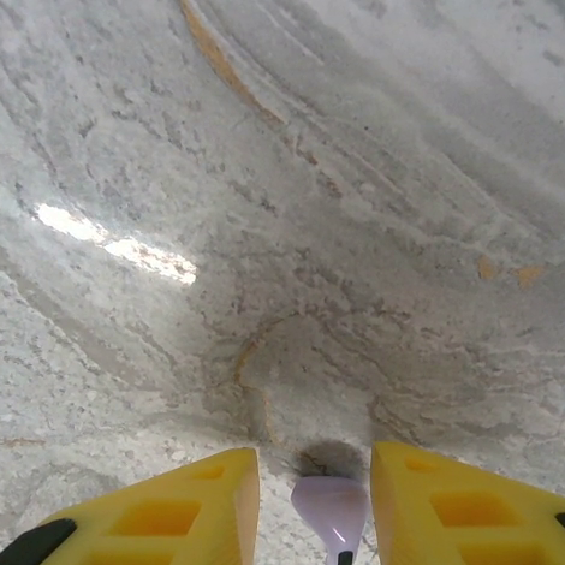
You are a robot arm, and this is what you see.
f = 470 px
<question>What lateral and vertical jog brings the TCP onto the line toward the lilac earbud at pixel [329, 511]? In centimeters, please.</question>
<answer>0.3cm to the right and 1.1cm down</answer>
